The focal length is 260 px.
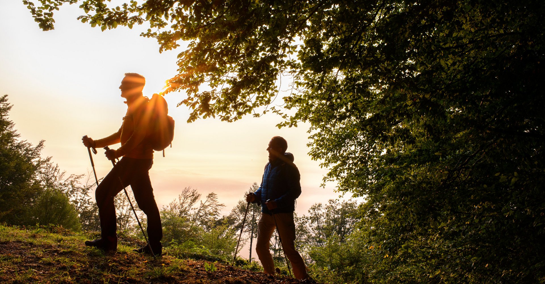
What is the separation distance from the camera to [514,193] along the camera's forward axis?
331cm

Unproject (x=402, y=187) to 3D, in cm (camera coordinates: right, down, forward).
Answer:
(280, 99, 566)

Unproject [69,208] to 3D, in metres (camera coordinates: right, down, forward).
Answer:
(-11.89, 3.91, 15.38)

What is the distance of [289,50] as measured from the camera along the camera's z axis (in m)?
4.53

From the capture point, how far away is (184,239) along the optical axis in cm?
1432

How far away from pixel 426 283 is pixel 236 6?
5854 millimetres

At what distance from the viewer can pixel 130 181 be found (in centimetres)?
317

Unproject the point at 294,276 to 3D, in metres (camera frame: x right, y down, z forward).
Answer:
(0.31, 1.84, 3.61)

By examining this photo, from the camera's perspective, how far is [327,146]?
36.6ft

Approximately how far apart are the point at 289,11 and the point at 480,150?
122 inches

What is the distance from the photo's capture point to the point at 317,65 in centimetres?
381

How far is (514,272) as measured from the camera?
3492 mm

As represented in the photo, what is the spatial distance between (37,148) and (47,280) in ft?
130

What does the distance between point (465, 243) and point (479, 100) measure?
7.80 feet

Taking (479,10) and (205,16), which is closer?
(205,16)

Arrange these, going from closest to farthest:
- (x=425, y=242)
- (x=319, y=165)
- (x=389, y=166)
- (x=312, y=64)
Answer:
(x=312, y=64) → (x=425, y=242) → (x=389, y=166) → (x=319, y=165)

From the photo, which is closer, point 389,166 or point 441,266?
point 441,266

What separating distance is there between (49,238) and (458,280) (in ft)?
20.4

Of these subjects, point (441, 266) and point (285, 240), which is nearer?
point (285, 240)

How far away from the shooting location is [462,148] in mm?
4223

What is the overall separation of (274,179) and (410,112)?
222 cm

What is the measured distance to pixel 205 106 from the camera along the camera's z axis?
3.82 meters

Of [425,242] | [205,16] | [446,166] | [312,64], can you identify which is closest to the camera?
[205,16]
